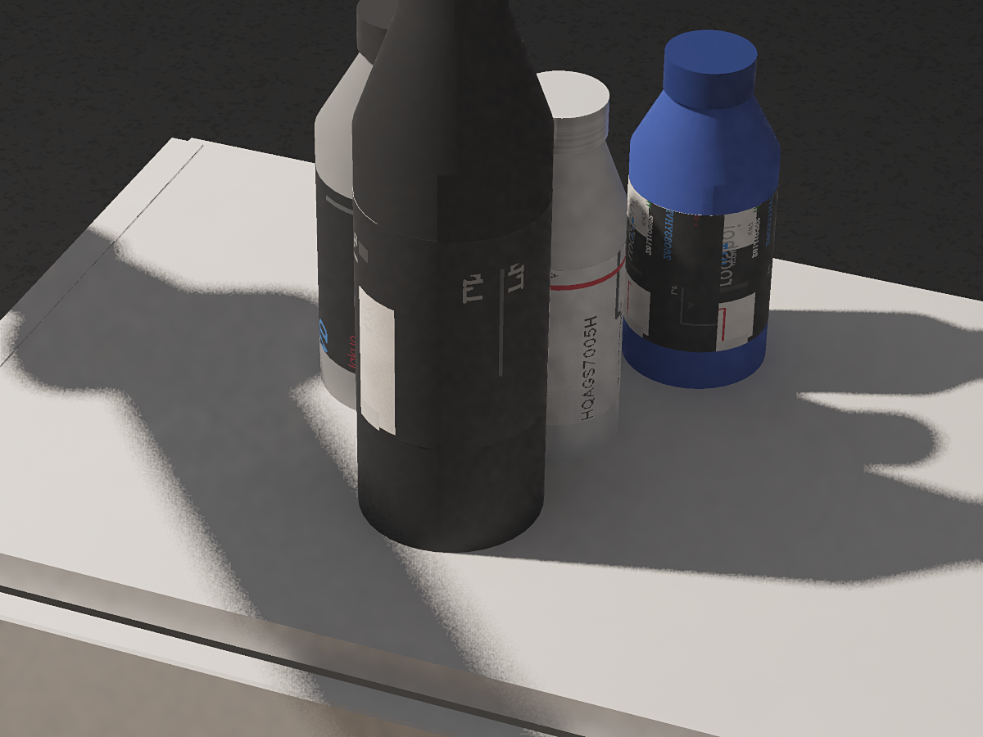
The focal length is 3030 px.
> what depth is the bottle at pixel (701, 219) at
Report lengths in centimeters.
98.9
> Pixel (494, 708) is how far from the camera (centimeters)?
90.8
> In terms of depth, which comes first from the camera: pixel (330, 388) or pixel (792, 252)?
pixel (330, 388)
> I need the actual distance from pixel (330, 388) to the bottle at pixel (701, 219), not the on-screen one. Report lengths in centimeters.
13.8
